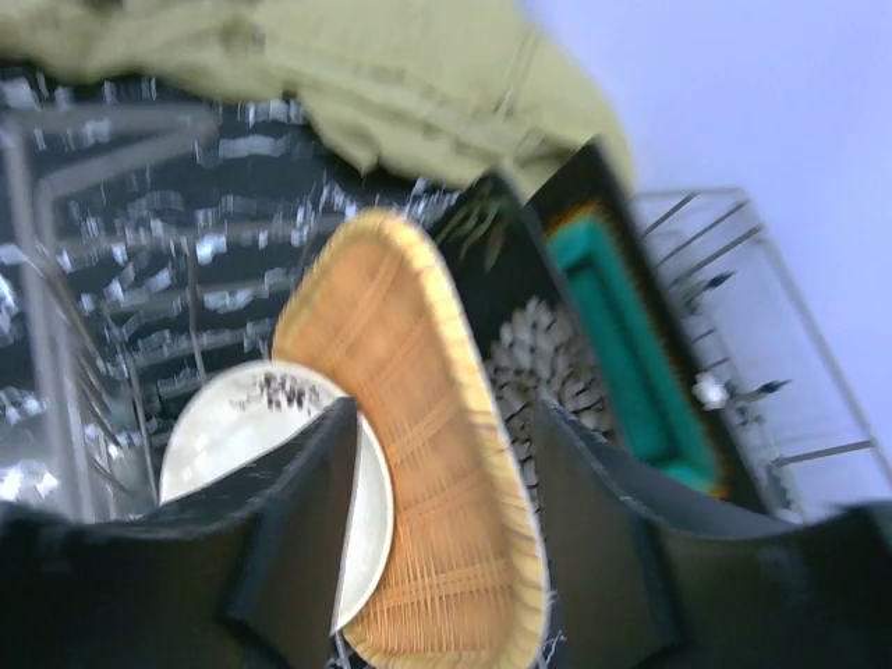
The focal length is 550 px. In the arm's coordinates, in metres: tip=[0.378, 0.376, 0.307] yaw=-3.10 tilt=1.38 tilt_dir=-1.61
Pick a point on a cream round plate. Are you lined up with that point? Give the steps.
Cream round plate: at (255, 404)
Where the gripper would land if lowered vertically: (301, 548)
Gap right in the picture ~ -0.047 m
Gap up in the picture ~ 0.064 m
Picture right, in the arm's axes = (cos(yaw), sin(yaw)) = (cos(-3.10), sin(-3.10)) = (-0.999, -0.042)
Picture up, in the arm's axes = (-sin(yaw), cos(yaw)) = (0.042, -0.999)
Move = gap right * picture right + gap up * picture up = -0.047 * (-0.999, -0.042) + 0.064 * (0.042, -0.999) = (0.050, -0.062) m
Target = tip + move = (0.378, 0.376) + (0.050, -0.062) = (0.428, 0.314) m
Distance to move = sqrt(0.050**2 + (-0.062)**2) = 0.080 m
Lined up (within 0.02 m)? 0.080 >= 0.02, so no
